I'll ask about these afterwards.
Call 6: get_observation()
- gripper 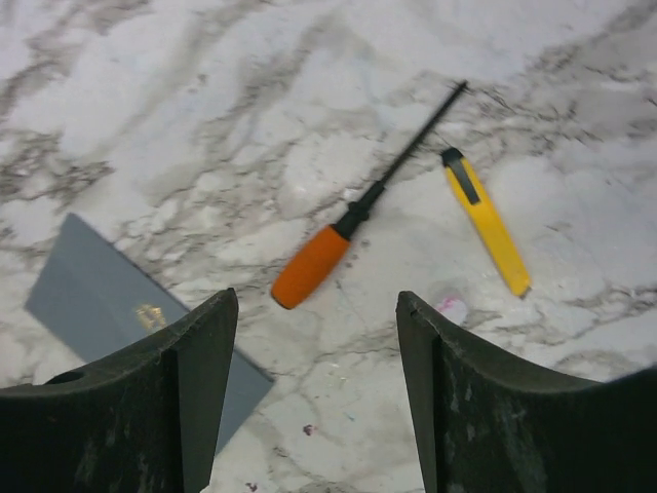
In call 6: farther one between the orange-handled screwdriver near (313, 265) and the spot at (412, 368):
orange-handled screwdriver near (313, 265)
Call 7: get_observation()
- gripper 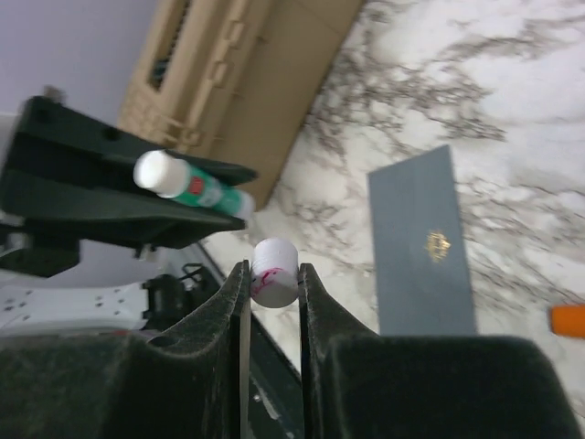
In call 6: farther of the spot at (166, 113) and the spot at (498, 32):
spot at (166, 113)
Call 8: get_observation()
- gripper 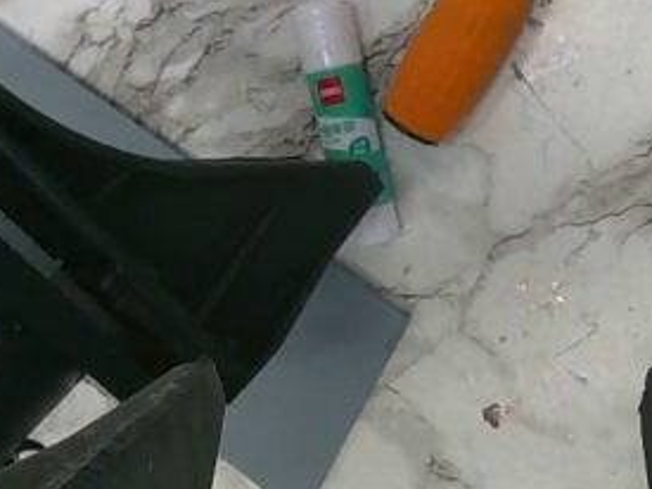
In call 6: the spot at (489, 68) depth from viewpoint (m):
0.247
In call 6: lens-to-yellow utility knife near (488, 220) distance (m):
0.254
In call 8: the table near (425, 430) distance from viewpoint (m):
0.348
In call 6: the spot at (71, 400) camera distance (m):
0.057
